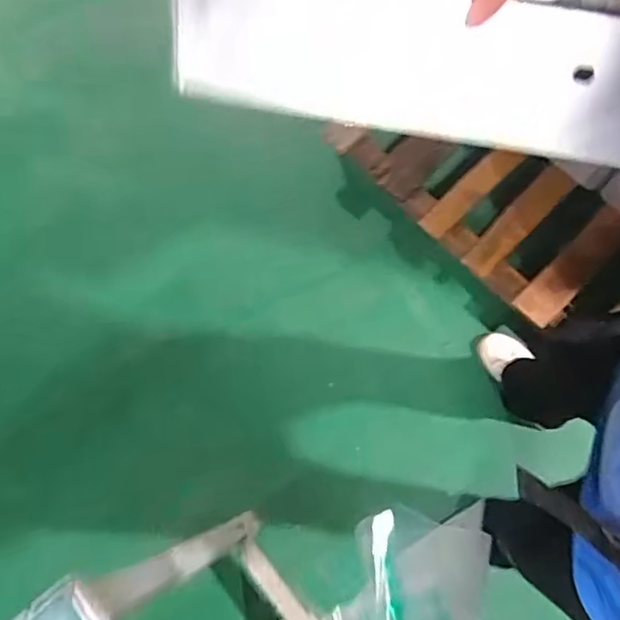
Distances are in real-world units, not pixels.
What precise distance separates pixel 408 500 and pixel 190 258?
29.02 inches

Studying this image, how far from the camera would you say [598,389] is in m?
1.136

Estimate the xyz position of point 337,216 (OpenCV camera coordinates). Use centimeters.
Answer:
(6.7, -22.7, 140.6)

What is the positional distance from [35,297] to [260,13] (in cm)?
111.9

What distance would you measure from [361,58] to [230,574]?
44.77 inches

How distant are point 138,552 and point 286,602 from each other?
1.141 feet

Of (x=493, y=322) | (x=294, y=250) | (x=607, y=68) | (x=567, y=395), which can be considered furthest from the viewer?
(x=294, y=250)

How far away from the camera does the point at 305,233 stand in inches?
55.59

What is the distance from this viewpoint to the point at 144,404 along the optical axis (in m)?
1.342

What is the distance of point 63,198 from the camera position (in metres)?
1.331

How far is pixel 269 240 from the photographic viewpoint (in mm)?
1420

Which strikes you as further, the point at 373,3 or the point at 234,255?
the point at 234,255

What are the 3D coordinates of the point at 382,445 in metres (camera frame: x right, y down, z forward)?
(0.154, 0.283, 1.254)

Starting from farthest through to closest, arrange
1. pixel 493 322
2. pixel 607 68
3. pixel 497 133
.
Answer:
1. pixel 493 322
2. pixel 497 133
3. pixel 607 68

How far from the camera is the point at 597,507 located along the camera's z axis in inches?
19.08

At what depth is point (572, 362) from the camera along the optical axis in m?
1.186

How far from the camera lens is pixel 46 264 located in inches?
54.04

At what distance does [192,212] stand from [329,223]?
1.084ft

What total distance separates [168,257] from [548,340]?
882 millimetres

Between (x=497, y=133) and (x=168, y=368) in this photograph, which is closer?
(x=497, y=133)

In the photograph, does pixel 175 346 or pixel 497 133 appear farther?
pixel 175 346

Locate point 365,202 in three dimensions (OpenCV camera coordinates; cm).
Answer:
(13.6, -26.1, 140.1)

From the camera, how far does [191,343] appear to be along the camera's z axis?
1328mm
